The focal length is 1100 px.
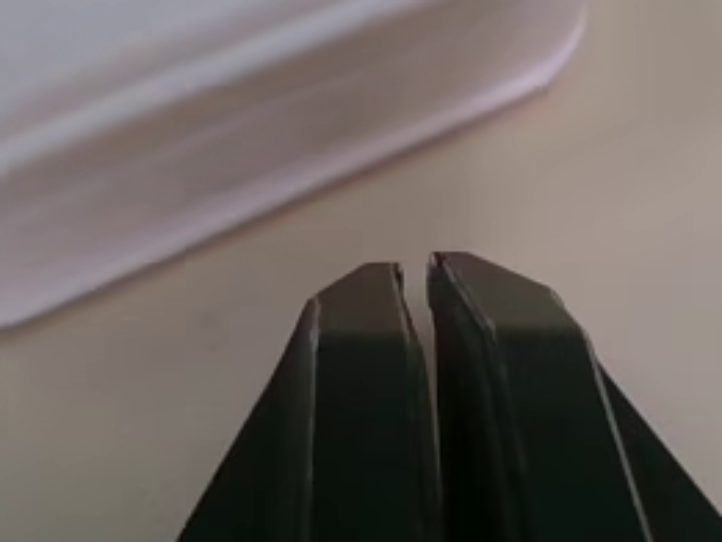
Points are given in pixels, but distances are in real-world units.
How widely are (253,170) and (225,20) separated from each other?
0.066 ft

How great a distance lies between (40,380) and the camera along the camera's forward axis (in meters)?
0.11

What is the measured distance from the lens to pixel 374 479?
65mm

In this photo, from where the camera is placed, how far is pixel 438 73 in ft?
0.35

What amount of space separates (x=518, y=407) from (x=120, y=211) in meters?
0.05

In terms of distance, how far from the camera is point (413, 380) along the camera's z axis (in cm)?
7.2

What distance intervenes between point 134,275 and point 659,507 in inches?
2.59

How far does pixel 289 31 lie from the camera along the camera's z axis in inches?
3.63

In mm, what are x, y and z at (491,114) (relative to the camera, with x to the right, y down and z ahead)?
(14, -17, 119)

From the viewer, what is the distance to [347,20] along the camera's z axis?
0.307ft

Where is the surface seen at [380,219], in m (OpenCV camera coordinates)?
(0.002, -0.006, 0.116)

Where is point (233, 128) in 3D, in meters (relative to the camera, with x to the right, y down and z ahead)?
(-0.012, -0.013, 0.099)

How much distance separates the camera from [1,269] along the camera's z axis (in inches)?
4.02

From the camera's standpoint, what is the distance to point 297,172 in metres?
0.11

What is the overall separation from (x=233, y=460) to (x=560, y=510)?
0.02m

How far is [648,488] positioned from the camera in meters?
0.07
